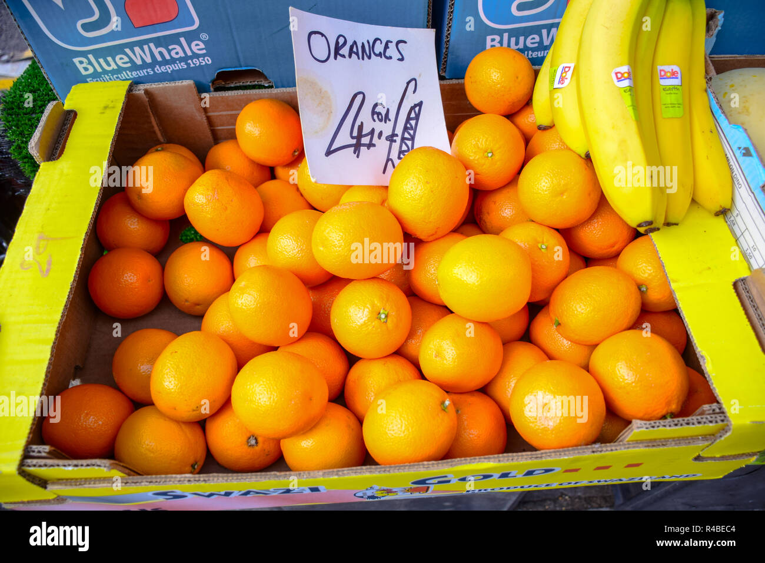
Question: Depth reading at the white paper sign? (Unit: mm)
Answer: 582

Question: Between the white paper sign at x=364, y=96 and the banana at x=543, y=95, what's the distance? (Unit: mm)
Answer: 175

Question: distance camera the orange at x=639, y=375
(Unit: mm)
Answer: 441

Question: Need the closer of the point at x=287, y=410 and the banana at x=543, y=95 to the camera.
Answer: point at x=287, y=410

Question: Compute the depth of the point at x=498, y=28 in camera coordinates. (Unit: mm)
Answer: 613

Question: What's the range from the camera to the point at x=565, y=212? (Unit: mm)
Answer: 496

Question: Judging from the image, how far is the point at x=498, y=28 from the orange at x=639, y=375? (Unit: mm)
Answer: 386

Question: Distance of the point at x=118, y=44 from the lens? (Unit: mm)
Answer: 591

